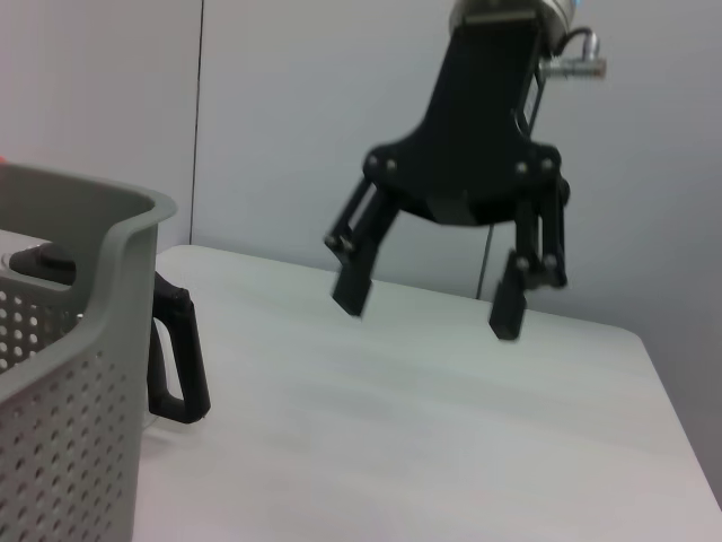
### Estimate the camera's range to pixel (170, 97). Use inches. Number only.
32.0

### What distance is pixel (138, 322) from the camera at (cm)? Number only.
31.2

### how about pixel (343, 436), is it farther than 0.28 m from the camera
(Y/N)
Y

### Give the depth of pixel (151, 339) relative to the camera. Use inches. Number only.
18.0

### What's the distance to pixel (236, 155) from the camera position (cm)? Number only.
87.6

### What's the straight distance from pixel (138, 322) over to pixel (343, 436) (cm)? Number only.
23.7

